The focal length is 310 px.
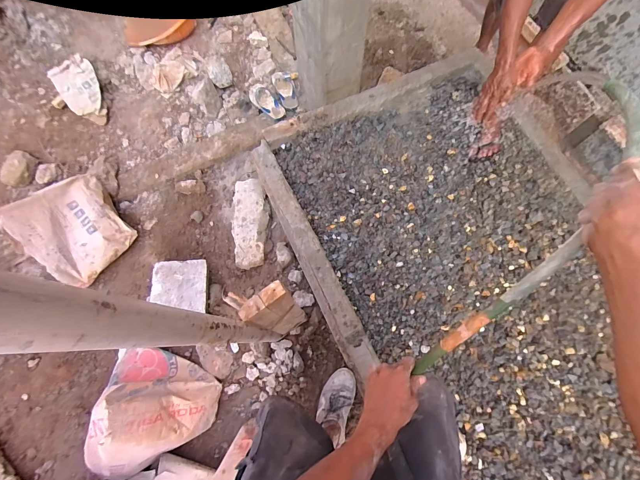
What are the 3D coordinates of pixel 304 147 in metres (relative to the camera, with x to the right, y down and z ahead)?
(-0.061, -0.370, 1.238)

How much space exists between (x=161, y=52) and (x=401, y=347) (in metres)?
1.708

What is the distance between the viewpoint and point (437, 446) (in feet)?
1.648

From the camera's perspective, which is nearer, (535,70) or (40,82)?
(535,70)

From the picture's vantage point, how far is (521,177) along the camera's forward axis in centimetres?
117.7

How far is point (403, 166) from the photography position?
122.4 centimetres

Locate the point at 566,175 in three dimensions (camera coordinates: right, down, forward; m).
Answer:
(0.990, -0.259, 1.256)

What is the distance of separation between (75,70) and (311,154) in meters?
1.081

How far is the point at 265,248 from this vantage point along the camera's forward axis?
1303 mm

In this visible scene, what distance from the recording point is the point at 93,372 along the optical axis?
3.482 feet

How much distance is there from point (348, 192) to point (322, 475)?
3.213 ft

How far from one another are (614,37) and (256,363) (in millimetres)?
2053

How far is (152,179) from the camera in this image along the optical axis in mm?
1403

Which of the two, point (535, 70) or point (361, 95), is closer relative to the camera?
point (535, 70)

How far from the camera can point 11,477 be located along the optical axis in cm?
90.5

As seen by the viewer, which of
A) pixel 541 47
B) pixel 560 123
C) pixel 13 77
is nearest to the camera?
pixel 541 47

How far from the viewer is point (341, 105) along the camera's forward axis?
4.262 ft

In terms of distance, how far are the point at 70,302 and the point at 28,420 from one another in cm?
120.5

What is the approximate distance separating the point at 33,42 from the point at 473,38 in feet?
6.904

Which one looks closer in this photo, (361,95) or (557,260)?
(557,260)

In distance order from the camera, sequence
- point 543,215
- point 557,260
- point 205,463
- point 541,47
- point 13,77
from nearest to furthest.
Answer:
point 557,260, point 541,47, point 205,463, point 543,215, point 13,77

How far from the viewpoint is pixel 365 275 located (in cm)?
112.3

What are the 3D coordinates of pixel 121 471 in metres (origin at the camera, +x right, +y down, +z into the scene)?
(-0.549, 0.640, 0.845)
